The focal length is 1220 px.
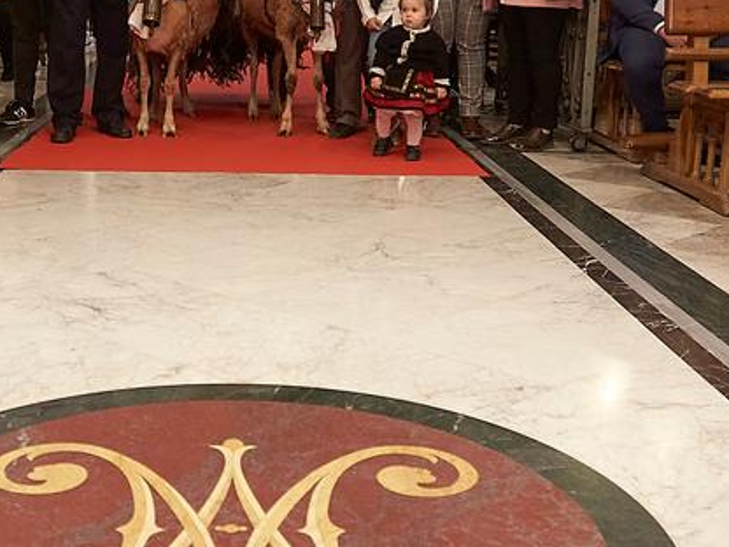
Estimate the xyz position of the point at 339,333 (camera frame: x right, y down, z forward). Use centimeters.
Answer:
(-7, 15, 314)

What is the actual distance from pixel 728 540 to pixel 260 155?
4.00 m

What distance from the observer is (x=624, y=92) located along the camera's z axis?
6134 millimetres

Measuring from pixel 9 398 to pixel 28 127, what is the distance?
13.7 ft

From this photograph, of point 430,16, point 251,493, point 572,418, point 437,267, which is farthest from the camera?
point 430,16

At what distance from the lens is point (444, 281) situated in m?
3.69

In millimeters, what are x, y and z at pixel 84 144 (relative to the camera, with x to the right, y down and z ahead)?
(-1392, -641, 5957)

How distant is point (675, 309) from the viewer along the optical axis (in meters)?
3.49

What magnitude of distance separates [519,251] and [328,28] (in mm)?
2369

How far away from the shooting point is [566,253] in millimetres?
4102

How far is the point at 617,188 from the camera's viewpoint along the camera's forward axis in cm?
528

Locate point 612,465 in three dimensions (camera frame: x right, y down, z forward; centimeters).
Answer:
(47, 37, 240)

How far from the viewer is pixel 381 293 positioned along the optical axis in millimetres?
3535

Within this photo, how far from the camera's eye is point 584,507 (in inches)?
86.8

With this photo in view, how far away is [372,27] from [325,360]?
315 centimetres

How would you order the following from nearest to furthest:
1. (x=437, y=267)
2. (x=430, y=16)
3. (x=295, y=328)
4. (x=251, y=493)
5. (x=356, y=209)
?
1. (x=251, y=493)
2. (x=295, y=328)
3. (x=437, y=267)
4. (x=356, y=209)
5. (x=430, y=16)

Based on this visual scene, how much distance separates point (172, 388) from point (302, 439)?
1.28 ft

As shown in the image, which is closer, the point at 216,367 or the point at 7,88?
the point at 216,367

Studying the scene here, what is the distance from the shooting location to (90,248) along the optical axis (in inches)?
155

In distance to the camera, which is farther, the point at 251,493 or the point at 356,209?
the point at 356,209

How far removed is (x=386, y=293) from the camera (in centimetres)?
354

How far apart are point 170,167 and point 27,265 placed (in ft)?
5.89

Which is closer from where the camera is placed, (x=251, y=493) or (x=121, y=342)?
(x=251, y=493)
